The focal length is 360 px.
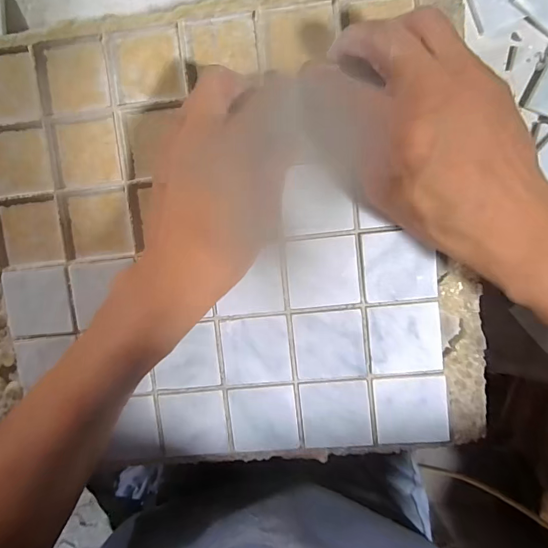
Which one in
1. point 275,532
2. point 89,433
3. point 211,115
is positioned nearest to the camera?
point 211,115

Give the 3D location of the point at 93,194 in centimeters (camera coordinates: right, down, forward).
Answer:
(-12.9, -5.7, 23.6)

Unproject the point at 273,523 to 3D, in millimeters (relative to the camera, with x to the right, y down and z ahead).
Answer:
(-5, 159, 268)

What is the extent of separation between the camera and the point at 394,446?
0.296 meters

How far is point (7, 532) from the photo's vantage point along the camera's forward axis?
19.5 cm

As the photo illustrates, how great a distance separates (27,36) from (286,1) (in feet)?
0.579

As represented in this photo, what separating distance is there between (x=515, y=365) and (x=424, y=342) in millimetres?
124

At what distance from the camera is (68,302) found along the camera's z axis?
249mm

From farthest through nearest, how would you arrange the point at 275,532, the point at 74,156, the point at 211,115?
the point at 275,532 > the point at 74,156 > the point at 211,115

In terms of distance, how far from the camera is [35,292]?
24.6 centimetres

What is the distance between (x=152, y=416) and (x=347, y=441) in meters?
0.141

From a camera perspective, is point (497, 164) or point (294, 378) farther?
point (294, 378)

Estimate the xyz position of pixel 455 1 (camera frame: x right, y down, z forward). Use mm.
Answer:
(112, -172, 223)

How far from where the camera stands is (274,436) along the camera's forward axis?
288 millimetres

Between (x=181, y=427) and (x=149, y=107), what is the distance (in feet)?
0.758

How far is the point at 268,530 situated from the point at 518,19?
40.0cm

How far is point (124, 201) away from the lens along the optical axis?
23.9cm

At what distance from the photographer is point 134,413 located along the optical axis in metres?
0.276

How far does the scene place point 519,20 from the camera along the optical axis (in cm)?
27.8

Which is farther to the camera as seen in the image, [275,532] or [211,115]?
[275,532]

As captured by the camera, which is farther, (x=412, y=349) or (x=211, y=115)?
(x=412, y=349)

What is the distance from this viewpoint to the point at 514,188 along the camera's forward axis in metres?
0.192

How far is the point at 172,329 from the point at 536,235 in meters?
0.188
